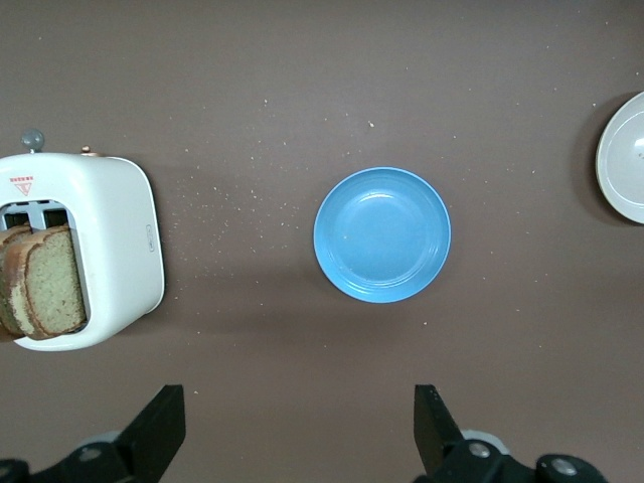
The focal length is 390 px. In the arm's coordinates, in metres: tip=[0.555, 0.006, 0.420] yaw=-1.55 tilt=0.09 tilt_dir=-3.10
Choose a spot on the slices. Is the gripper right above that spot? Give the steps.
Slices: at (45, 292)
Going straight down, the gripper lands at: (317, 239)
Gap right in the image ~ -0.265 m
Gap up in the image ~ -0.015 m
Image right, in the arm's axes = (cos(yaw), sin(yaw)) = (cos(-1.55), sin(-1.55)) = (0.021, -1.000)
Image up, in the arm's axes = (-sin(yaw), cos(yaw)) = (1.000, 0.021)
Move = gap right * image right + gap up * image up = -0.265 * (0.021, -1.000) + (-0.015) * (1.000, 0.021) = (-0.021, 0.265) m
New position = tip + move = (0.555, 0.006) + (-0.021, 0.265) = (0.534, 0.271) m
Distance to move = sqrt((-0.021)**2 + 0.265**2) = 0.266 m
Lined up (within 0.02 m)? 0.266 >= 0.02, so no
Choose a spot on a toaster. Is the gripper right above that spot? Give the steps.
Toaster: at (119, 242)
Going straight down, the gripper lands at: (317, 239)
Gap right in the image ~ -0.233 m
Gap up in the image ~ 0.020 m
Image right, in the arm's axes = (cos(yaw), sin(yaw)) = (cos(-1.55), sin(-1.55)) = (0.021, -1.000)
Image up, in the arm's axes = (-sin(yaw), cos(yaw)) = (1.000, 0.021)
Move = gap right * image right + gap up * image up = -0.233 * (0.021, -1.000) + 0.020 * (1.000, 0.021) = (0.015, 0.233) m
New position = tip + move = (0.555, 0.006) + (0.015, 0.233) = (0.570, 0.239) m
Distance to move = sqrt(0.015**2 + 0.233**2) = 0.233 m
Lined up (within 0.02 m)? 0.233 >= 0.02, so no
